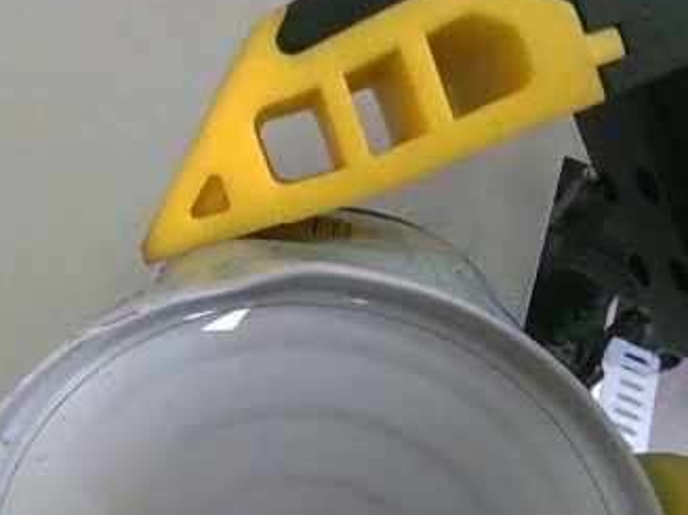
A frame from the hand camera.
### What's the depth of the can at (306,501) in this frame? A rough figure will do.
8 centimetres

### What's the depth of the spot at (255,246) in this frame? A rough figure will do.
10 centimetres

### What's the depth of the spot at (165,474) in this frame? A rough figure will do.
8 centimetres

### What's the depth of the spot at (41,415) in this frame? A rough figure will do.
8 centimetres

